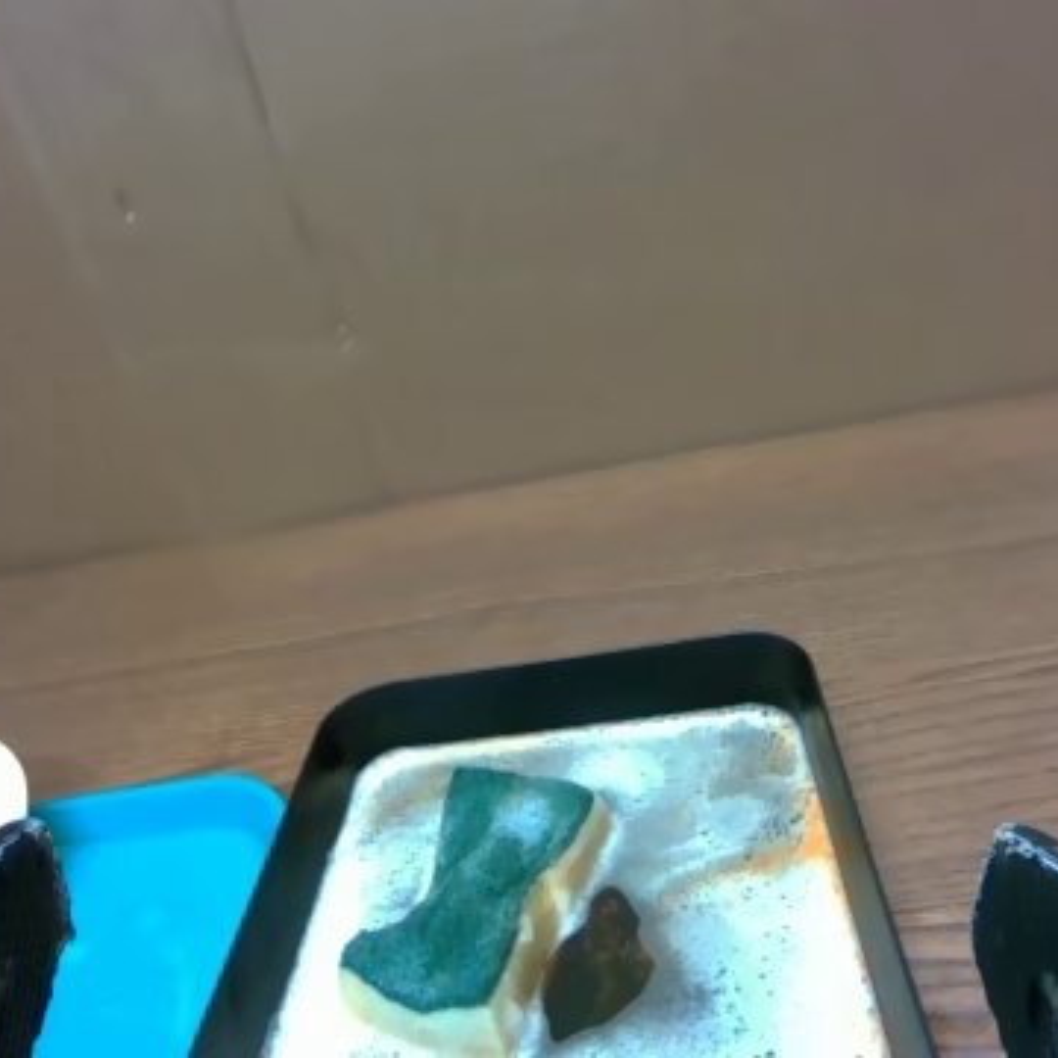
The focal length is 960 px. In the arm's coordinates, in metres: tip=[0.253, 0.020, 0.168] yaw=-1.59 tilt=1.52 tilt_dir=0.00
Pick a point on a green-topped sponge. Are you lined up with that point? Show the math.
Green-topped sponge: at (442, 974)
Going straight down, the gripper lands: below the picture
Gap right in the picture: about -0.056 m
Gap up in the picture: about 0.108 m
Picture right, in the arm's axes = (cos(yaw), sin(yaw)) = (cos(-1.59), sin(-1.59)) = (-0.019, -1.000)
Picture up, in the arm's axes = (-sin(yaw), cos(yaw)) = (1.000, -0.019)
Move = gap right * picture right + gap up * picture up = -0.056 * (-0.019, -1.000) + 0.108 * (1.000, -0.019) = (0.109, 0.054) m
Goal = tip + move = (0.253, 0.020) + (0.109, 0.054) = (0.362, 0.074) m
Distance to move = sqrt(0.109^2 + 0.054^2) = 0.122 m
Lined up (within 0.02 m)? 0.122 >= 0.02, so no
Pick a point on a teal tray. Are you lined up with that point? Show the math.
Teal tray: at (160, 841)
Going straight down, the gripper lands: below the picture
Gap right in the picture: about -0.192 m
Gap up in the picture: about 0.214 m
Picture right, in the arm's axes = (cos(yaw), sin(yaw)) = (cos(-1.59), sin(-1.59)) = (-0.019, -1.000)
Picture up, in the arm's axes = (-sin(yaw), cos(yaw)) = (1.000, -0.019)
Move = gap right * picture right + gap up * picture up = -0.192 * (-0.019, -1.000) + 0.214 * (1.000, -0.019) = (0.218, 0.188) m
Goal = tip + move = (0.253, 0.020) + (0.218, 0.188) = (0.471, 0.208) m
Distance to move = sqrt(0.218^2 + 0.188^2) = 0.288 m
Lined up (within 0.02 m)? 0.288 >= 0.02, so no
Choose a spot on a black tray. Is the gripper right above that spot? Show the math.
Black tray: at (730, 671)
Going straight down, the gripper lands: below the picture
Gap right in the picture: about 0.046 m
Gap up in the picture: about 0.229 m
Picture right, in the arm's axes = (cos(yaw), sin(yaw)) = (cos(-1.59), sin(-1.59)) = (-0.019, -1.000)
Picture up, in the arm's axes = (-sin(yaw), cos(yaw)) = (1.000, -0.019)
Move = gap right * picture right + gap up * picture up = 0.046 * (-0.019, -1.000) + 0.229 * (1.000, -0.019) = (0.228, -0.050) m
Goal = tip + move = (0.253, 0.020) + (0.228, -0.050) = (0.481, -0.030) m
Distance to move = sqrt(0.228^2 + (-0.050)^2) = 0.233 m
Lined up (within 0.02 m)? 0.233 >= 0.02, so no
